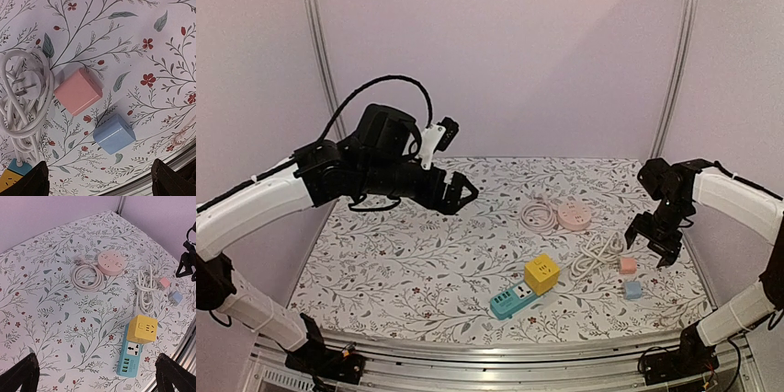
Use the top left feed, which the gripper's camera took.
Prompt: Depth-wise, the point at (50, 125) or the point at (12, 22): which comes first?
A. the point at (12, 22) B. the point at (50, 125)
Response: A

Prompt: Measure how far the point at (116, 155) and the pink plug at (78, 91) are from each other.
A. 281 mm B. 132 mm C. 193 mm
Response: B

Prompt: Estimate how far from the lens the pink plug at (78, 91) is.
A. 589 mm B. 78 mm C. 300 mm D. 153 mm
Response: D

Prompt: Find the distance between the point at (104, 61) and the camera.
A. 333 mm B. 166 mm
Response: B

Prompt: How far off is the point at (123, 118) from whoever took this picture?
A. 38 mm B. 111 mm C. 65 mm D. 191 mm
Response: D

